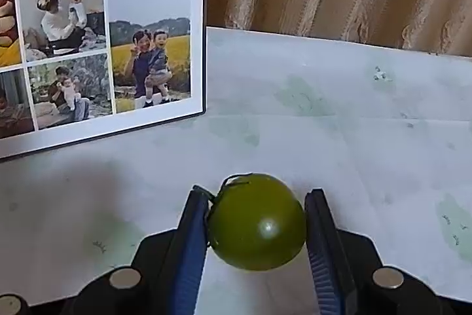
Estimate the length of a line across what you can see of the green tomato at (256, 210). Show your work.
True span ≈ 3.1 cm
Opposite edges: (256, 173), (256, 270)
Span in the image = 270 - 173 = 97 px
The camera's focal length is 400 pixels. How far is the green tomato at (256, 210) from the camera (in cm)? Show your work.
Distance = focal length × true span / span in the image = 400 × 3.1 / 97 = 12.8 cm
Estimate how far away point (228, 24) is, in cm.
82.3
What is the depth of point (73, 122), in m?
0.29
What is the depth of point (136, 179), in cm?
28.4
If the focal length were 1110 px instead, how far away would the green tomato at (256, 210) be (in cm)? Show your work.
Distance = focal length × true span / span in the image = 1110 × 3.1 / 97 = 35.5 cm
